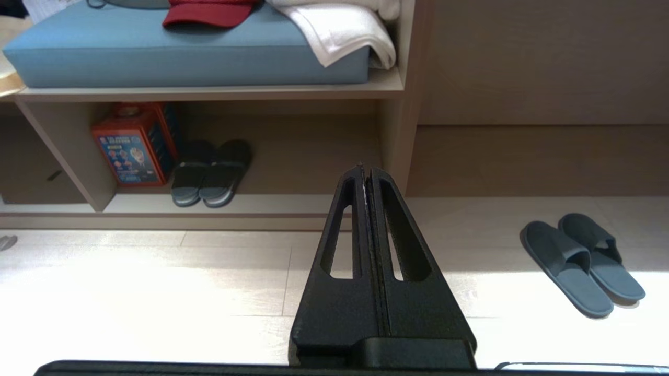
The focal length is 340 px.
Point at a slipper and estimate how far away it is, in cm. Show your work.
Pixel: (558, 254)
Endpoints: (554, 282), (588, 251)
Size in the image = √((588 − 554)² + (282 − 251)²) = 46 px
Physical size ≈ 10.9 cm
Depth = focal length × physical size ÷ size in the image = 340 × 10.9 ÷ 46 = 80.6 cm
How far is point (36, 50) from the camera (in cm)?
65.3
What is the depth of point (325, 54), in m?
0.630
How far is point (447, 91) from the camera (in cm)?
122.6
